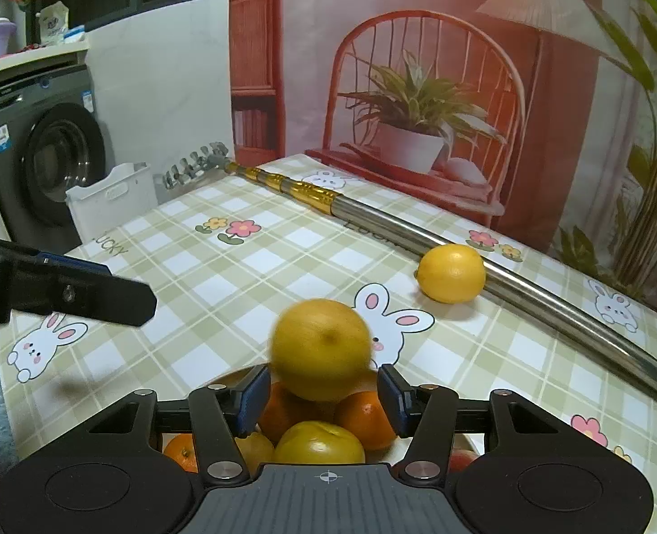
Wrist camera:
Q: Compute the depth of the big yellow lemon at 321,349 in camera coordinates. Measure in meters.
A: 0.134 meters
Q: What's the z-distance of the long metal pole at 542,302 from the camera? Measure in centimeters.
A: 27.1 centimeters
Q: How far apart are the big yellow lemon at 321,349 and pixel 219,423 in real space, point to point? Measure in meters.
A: 0.066 meters
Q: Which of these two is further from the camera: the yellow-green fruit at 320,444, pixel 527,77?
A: pixel 527,77
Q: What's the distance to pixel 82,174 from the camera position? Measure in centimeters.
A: 109.6 centimeters
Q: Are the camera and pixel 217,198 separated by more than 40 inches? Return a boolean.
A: false
